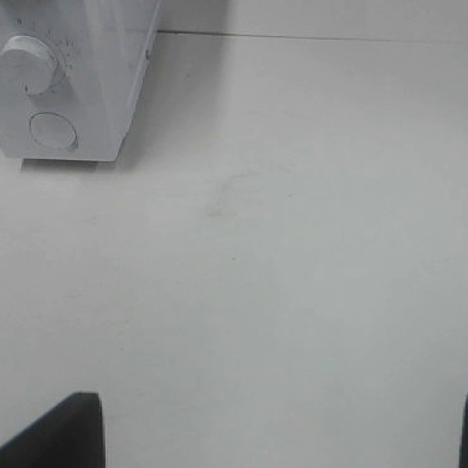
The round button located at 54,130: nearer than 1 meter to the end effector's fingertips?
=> Yep
